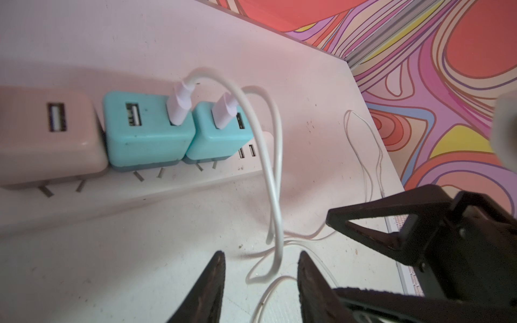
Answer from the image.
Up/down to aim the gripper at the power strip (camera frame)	up
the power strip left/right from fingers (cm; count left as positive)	+11
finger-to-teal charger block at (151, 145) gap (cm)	8
